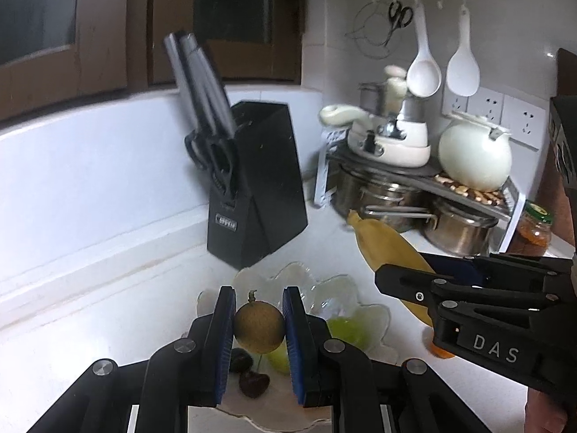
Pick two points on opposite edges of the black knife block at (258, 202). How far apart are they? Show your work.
Real span ~ 23.6 cm
Opposite edges: (255, 262), (264, 102)
Apparent span = sqrt((264 - 255)**2 + (262 - 102)**2) = 160 px
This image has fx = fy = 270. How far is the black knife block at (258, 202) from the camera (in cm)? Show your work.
Depth = focal length * real span / apparent span = 270 * 23.6 / 160 = 39.8 cm
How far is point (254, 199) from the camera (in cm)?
35.7
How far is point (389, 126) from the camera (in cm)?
42.6
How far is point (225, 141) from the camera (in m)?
0.299
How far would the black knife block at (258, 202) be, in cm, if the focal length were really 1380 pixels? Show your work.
Depth = focal length * real span / apparent span = 1380 * 23.6 / 160 = 203.6 cm
